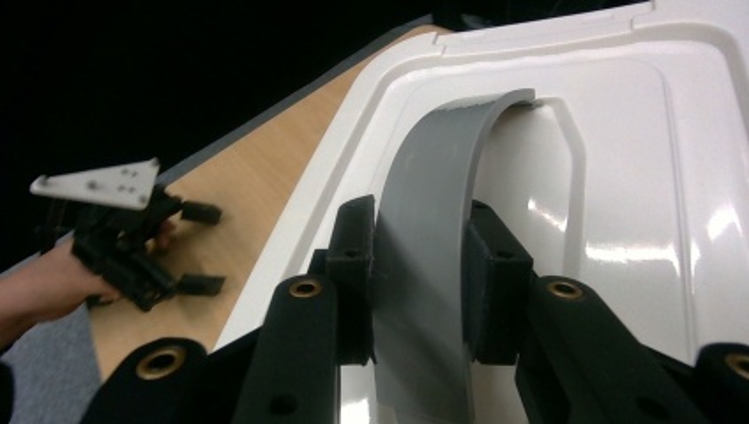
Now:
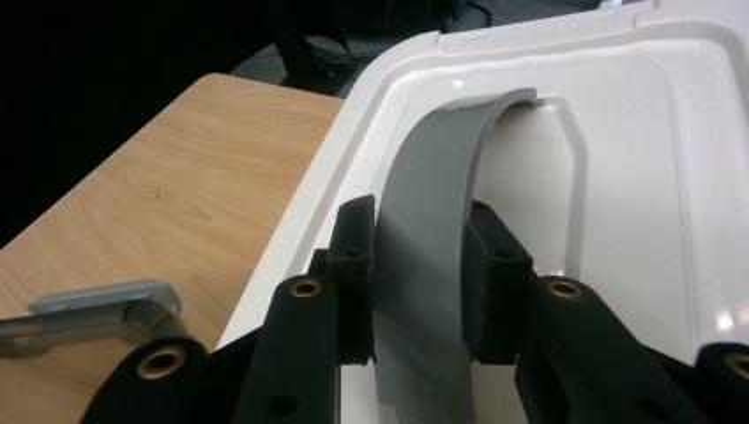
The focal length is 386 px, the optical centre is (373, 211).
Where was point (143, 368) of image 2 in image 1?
on the gripper
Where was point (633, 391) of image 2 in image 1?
on the gripper
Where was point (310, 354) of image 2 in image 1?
on the gripper
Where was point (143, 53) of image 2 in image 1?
[333, 0]
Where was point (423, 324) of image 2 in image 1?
moved
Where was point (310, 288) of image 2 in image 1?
on the gripper
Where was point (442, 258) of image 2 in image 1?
moved
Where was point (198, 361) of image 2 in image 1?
on the gripper
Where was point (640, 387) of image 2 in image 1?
on the gripper
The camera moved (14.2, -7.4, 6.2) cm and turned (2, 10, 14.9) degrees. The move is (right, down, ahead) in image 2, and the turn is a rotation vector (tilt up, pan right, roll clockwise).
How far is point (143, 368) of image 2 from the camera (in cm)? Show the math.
Match in image 1: it moves with the camera, so can't triangulate
Depth by eye ≈ 5.7 cm
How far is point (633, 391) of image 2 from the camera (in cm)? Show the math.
Match in image 1: it moves with the camera, so can't triangulate
Depth by eye ≈ 4.9 cm
